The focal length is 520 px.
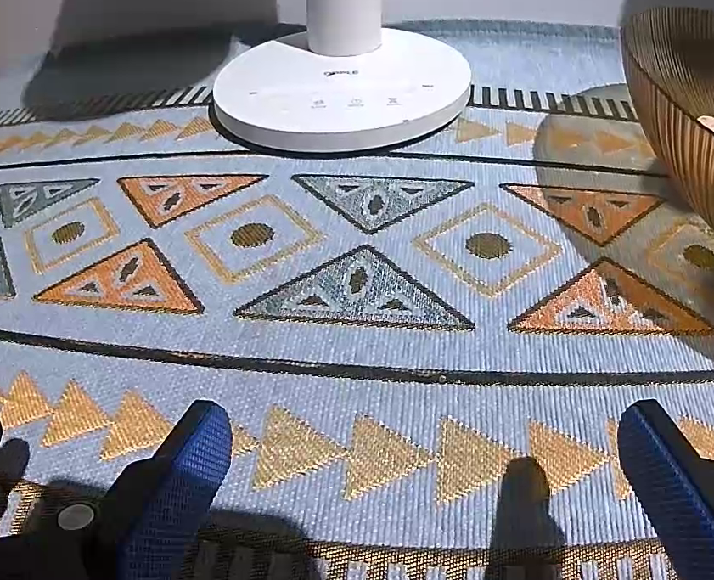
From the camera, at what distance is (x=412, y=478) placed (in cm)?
14.3

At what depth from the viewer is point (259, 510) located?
138 millimetres

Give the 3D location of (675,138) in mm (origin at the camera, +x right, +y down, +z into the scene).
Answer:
(116, -55, 160)

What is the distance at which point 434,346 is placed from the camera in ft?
0.572

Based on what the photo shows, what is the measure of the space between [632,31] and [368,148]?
0.151m

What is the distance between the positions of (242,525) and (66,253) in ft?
0.511

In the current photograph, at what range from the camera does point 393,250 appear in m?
0.208

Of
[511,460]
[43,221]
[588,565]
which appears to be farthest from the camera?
[43,221]

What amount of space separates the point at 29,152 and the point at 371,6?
0.800ft

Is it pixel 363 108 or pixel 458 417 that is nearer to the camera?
pixel 458 417

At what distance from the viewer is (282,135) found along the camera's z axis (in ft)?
0.818

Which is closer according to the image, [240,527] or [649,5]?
[240,527]

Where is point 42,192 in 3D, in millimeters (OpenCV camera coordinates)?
(-180, -52, 256)

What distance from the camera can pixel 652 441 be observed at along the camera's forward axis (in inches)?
3.50

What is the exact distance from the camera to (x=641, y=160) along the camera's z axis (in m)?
0.247

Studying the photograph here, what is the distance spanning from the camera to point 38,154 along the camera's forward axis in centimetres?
28.6

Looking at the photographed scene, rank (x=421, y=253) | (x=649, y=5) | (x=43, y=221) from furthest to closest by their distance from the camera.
1. (x=649, y=5)
2. (x=43, y=221)
3. (x=421, y=253)

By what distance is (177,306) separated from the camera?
19.3 centimetres

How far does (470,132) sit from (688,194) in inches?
4.90

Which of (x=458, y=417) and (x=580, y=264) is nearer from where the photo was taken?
(x=458, y=417)

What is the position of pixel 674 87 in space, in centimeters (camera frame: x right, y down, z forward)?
(18.4, -11.9, 25.0)

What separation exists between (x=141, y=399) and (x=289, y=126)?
0.150 m

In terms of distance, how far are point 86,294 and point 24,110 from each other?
25.1 centimetres
